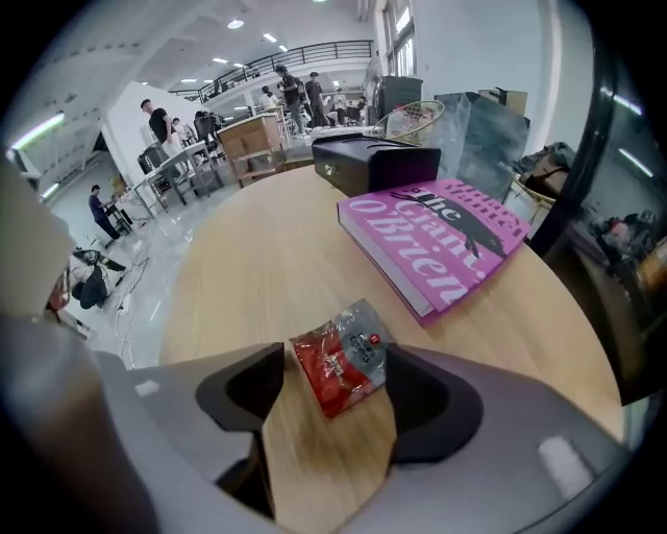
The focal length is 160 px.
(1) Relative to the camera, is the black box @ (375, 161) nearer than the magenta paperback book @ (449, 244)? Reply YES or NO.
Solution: NO.
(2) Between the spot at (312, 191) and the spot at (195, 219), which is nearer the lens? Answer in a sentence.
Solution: It's the spot at (312, 191).
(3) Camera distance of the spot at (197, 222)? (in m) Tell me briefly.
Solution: Approximately 1.46 metres.
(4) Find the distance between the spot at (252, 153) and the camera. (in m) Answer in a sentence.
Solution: I'd say 1.44 metres.
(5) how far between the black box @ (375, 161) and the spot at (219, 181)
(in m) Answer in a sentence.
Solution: They're about 3.05 metres apart.
